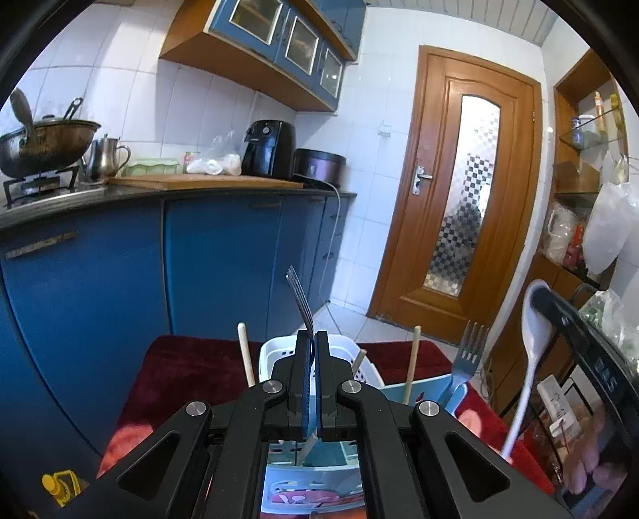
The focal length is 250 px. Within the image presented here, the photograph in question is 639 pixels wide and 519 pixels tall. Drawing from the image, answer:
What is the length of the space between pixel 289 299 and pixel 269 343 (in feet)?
2.855

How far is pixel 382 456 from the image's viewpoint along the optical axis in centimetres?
4.8

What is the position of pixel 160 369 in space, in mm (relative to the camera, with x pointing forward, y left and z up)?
(298, 231, -145)

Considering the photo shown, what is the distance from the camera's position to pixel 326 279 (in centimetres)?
154.5

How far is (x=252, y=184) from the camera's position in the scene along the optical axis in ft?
2.102

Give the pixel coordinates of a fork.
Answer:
(300,298)

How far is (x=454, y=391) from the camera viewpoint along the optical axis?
0.187 m

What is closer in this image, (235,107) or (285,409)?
(285,409)

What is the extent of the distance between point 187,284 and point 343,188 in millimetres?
1210

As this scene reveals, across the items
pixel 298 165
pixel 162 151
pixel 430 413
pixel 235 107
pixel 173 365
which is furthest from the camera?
pixel 298 165

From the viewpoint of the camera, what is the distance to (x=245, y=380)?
1.072ft

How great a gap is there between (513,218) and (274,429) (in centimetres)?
161.0

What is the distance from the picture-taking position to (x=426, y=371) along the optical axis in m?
0.396

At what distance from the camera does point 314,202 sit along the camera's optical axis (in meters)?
1.057

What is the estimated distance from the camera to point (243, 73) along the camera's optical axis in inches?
32.28

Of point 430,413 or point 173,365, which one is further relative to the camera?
point 173,365

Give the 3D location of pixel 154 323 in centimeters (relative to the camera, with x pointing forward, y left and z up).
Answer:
(49.0, 38.1, -12.1)

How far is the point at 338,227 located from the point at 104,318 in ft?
4.228
